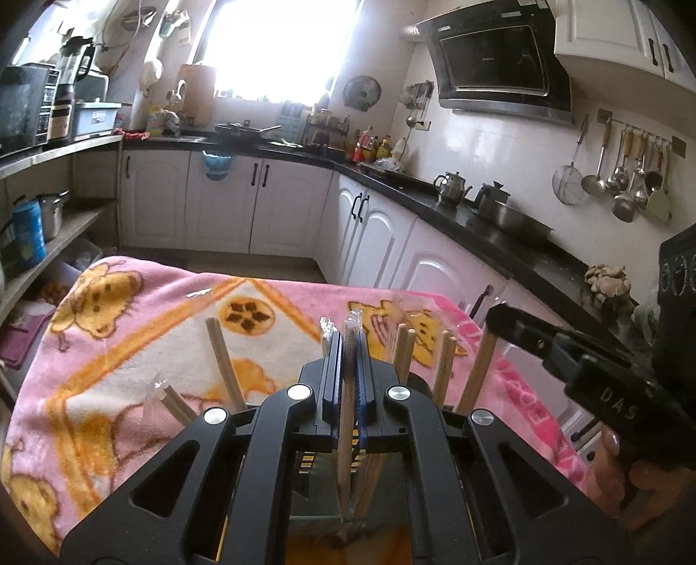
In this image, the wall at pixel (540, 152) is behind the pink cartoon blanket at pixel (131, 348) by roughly 59.5 cm.
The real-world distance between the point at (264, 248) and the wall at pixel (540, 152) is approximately 158.7 cm.
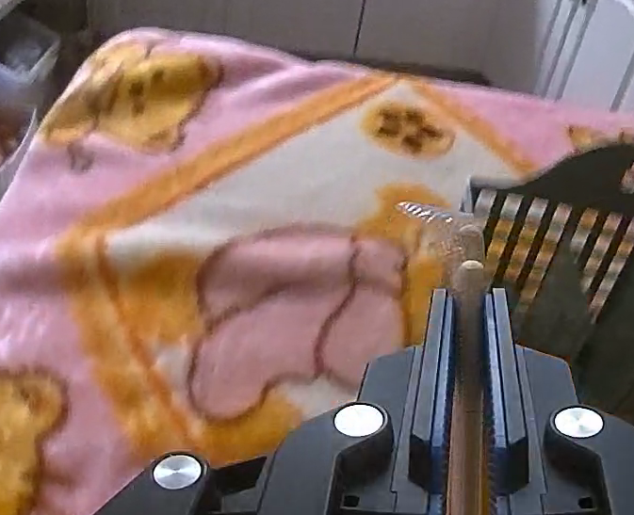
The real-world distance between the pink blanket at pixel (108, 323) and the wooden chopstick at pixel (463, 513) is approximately 28.5 cm.
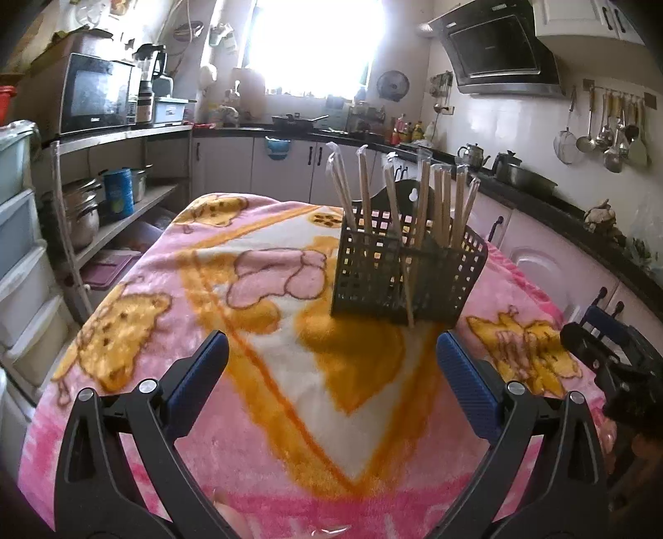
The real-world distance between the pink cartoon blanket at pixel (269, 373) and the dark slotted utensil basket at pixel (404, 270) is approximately 18.1 cm.
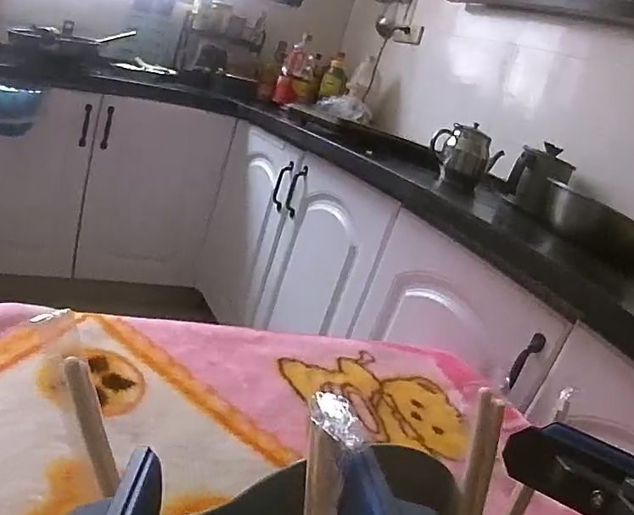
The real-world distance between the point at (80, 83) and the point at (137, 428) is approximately 124.1 cm.
